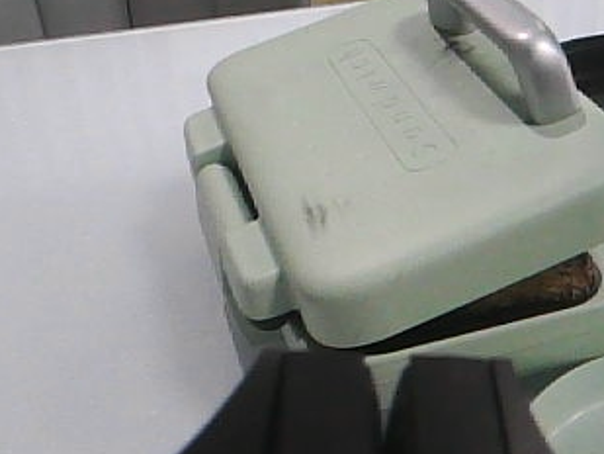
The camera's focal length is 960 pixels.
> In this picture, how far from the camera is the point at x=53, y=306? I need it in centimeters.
55.6 centimeters
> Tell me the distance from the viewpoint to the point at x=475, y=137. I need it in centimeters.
43.1 centimeters
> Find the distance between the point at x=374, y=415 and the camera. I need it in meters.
0.100 meters
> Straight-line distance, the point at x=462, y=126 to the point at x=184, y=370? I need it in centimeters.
18.9 centimeters
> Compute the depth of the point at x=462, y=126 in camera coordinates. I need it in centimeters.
44.2 centimeters
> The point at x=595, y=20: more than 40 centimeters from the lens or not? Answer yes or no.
yes
